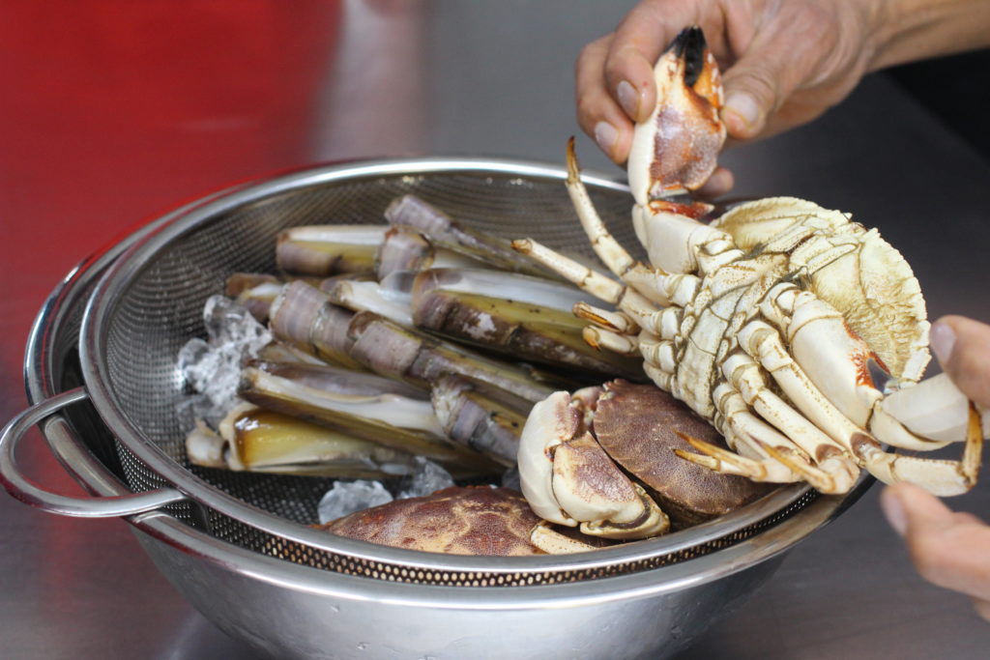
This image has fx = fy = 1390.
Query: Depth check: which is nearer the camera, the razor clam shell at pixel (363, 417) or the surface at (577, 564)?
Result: The surface at (577, 564).
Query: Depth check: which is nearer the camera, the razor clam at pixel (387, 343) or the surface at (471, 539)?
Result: The surface at (471, 539).
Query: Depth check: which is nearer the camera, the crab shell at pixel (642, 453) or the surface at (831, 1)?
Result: The crab shell at pixel (642, 453).
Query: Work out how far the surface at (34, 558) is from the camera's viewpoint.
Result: 0.526 metres.
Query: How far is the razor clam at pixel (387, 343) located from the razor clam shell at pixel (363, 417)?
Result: 0.031 metres.
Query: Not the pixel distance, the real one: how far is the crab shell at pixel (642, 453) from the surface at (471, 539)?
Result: 0.064 metres.
